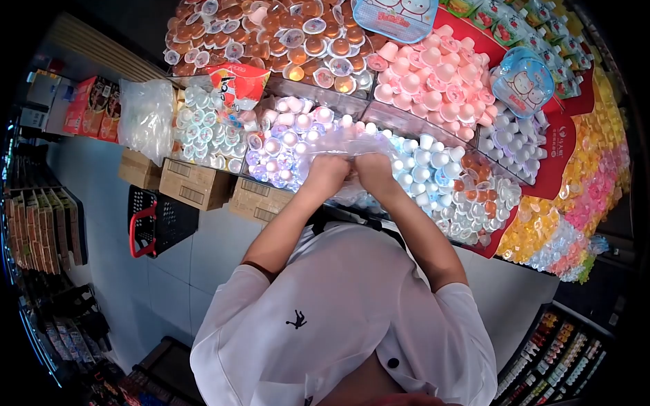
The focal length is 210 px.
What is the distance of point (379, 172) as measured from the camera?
44.1 cm

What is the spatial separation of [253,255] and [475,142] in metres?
0.612

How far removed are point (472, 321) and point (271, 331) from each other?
0.965 feet

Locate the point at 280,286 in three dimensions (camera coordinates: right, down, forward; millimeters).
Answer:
(-64, 121, 286)

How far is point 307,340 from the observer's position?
0.671 ft

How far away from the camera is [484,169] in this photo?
0.494 meters

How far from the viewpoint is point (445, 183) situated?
49.6 centimetres

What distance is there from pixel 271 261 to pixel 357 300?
0.731ft

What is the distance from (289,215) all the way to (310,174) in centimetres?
10.3

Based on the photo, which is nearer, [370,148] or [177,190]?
[370,148]

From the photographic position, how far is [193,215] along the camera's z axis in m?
1.449

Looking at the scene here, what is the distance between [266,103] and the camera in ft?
1.787

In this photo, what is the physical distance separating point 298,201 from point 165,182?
83.3 centimetres

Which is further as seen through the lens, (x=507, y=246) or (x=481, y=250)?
(x=481, y=250)

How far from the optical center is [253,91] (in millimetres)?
397

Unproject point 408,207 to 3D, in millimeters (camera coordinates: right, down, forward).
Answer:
(167, 9, 403)

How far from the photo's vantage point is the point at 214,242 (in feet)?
4.773

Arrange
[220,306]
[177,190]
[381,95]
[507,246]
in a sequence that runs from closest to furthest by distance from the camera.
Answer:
[220,306], [381,95], [507,246], [177,190]

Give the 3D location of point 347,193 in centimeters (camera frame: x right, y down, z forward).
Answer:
(5.7, -2.5, 53.4)

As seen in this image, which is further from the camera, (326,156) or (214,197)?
(214,197)

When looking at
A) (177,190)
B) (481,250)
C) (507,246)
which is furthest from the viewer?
(177,190)

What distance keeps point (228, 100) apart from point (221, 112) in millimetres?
57

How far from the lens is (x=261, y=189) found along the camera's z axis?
3.283 ft
